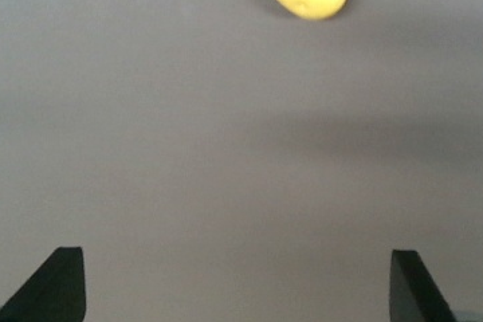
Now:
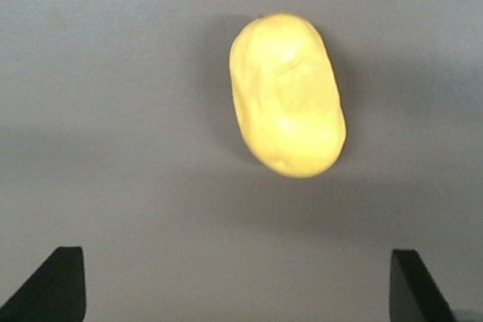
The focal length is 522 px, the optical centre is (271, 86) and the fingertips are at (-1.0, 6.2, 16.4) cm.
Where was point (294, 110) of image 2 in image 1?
out of view
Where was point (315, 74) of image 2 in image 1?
out of view
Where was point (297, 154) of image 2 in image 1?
out of view
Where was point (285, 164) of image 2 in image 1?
[305, 7]
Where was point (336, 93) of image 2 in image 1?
out of view
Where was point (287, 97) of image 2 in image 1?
out of view
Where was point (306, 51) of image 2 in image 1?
out of view
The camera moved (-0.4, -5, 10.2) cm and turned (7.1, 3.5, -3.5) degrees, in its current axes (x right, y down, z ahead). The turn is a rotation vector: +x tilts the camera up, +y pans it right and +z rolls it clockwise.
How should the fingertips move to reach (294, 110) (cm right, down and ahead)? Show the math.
In image 1: out of view, so can't triangulate
Depth: about 26.2 cm
Right of the camera = (x - centre x) * depth / focal length = (294 - 271) * 26.2 / 522 = 1.2 cm
Down from the camera = (y - centre y) * depth / focal length = (110 - 86) * 26.2 / 522 = 1.2 cm
From the fingertips = (right, down, depth) - fingertips = (1.2, 1.2, 26.2) - (-1.0, 6.2, 16.4) = (2.2, -5.0, 9.8) cm
If I closed now, would that point be between the fingertips? no
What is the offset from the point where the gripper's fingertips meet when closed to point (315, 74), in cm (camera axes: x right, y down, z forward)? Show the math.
In image 1: out of view, so can't triangulate
Depth: about 26.2 cm
Right of the camera = (x - centre x) * depth / focal length = (315 - 271) * 26.2 / 522 = 2.2 cm
Down from the camera = (y - centre y) * depth / focal length = (74 - 86) * 26.2 / 522 = -0.6 cm
From the fingertips = (right, down, depth) - fingertips = (2.2, -0.6, 26.2) - (-1.0, 6.2, 16.4) = (3.2, -6.8, 9.8) cm
If I closed now, would that point be between the fingertips? no
